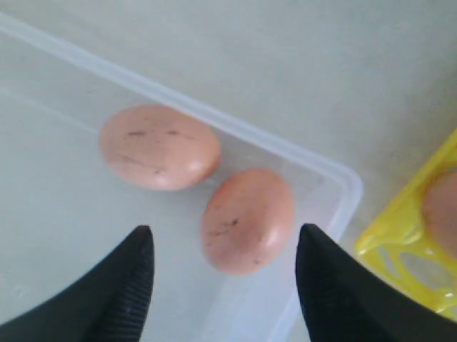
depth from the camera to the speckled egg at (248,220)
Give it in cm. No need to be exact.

16

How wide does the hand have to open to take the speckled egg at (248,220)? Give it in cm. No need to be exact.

4

